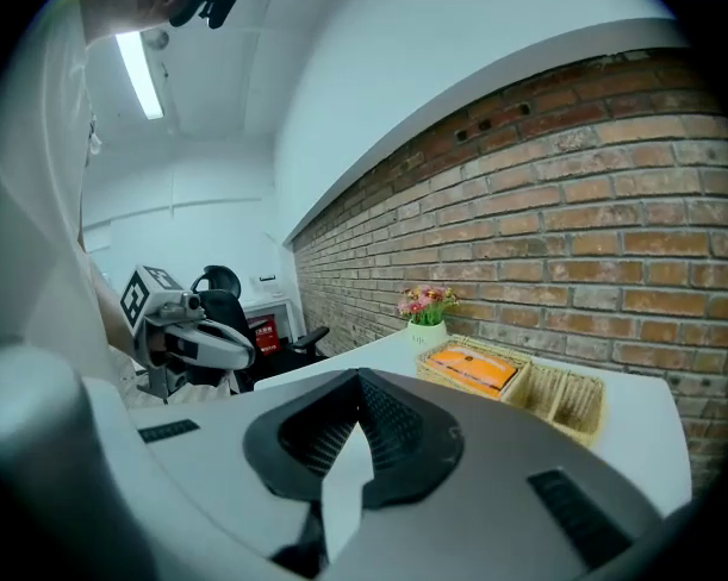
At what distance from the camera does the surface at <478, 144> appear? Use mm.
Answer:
368 millimetres
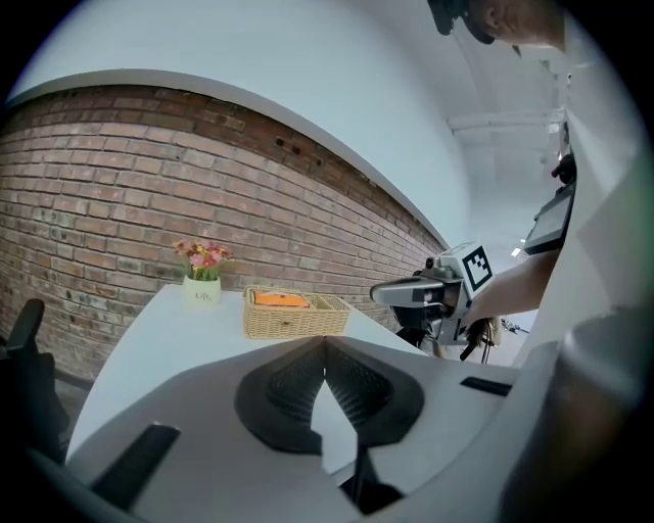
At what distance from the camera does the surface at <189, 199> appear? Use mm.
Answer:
402 millimetres
